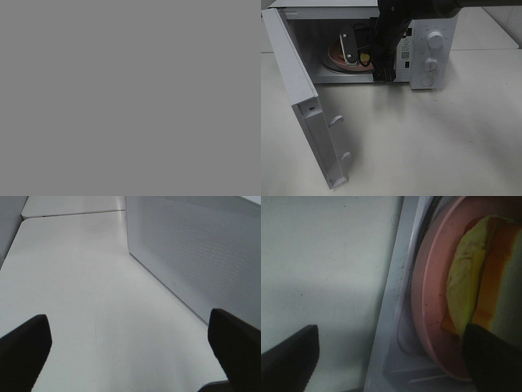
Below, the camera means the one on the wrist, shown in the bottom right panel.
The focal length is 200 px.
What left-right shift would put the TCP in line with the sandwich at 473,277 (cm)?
8.7 to the right

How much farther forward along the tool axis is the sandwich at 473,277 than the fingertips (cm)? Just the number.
9.8

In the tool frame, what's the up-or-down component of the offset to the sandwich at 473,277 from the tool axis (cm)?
0.5 up

